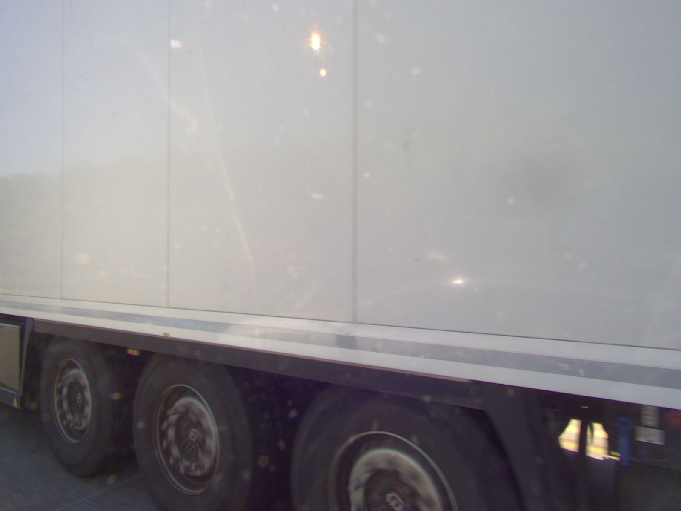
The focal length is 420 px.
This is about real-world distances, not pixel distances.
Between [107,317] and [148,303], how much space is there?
1.05 feet

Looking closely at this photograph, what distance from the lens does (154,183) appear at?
240 centimetres

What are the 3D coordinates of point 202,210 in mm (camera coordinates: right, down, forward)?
(-699, -222, 2159)

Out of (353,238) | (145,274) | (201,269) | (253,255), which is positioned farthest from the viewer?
(145,274)

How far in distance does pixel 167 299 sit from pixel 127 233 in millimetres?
541

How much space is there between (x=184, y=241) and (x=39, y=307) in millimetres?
1742

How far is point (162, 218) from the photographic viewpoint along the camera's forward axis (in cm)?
235

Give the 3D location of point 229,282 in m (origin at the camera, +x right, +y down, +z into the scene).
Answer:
(-0.54, 0.13, 2.06)

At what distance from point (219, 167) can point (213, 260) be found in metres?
0.45

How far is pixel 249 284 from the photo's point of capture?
198cm

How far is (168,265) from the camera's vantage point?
2317 mm

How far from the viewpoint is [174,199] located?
231cm

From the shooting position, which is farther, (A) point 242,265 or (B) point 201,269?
(B) point 201,269

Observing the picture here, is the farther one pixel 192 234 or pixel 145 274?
pixel 145 274

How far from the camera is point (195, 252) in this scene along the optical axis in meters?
2.20

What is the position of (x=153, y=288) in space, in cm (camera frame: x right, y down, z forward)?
(-104, 18, 236)

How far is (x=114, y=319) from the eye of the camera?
2.47m

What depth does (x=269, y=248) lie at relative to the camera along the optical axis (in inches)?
74.9

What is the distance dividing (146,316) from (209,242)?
67 centimetres

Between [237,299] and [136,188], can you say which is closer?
[237,299]

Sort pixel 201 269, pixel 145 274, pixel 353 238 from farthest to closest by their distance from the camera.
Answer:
pixel 145 274 → pixel 201 269 → pixel 353 238

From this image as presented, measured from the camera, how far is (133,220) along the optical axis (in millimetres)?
2495

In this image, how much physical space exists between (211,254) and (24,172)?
87.5 inches
